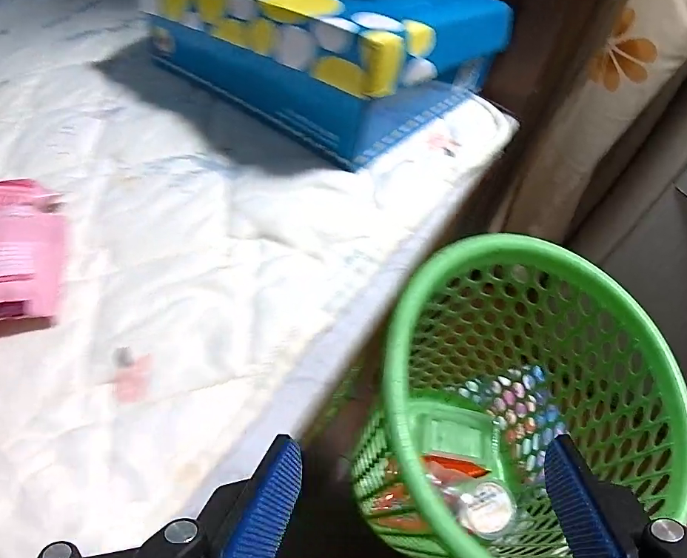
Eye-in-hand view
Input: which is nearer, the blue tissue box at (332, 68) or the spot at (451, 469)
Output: the blue tissue box
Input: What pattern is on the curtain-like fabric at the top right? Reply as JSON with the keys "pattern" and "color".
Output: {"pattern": "flower", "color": "orange-brown"}
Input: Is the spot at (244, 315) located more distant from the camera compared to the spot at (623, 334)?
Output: no
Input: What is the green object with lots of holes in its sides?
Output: It is a plastic basket.
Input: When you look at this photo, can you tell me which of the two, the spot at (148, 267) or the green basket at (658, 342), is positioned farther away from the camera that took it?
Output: the green basket at (658, 342)
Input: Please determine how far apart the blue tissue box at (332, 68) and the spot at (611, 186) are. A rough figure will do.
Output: approximately 77 cm
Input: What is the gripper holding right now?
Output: Nothing, it's empty
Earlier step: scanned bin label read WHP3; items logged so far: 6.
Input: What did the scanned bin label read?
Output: WHP3
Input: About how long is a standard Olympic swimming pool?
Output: A standard Olympic swimming pool is 50 metres long.
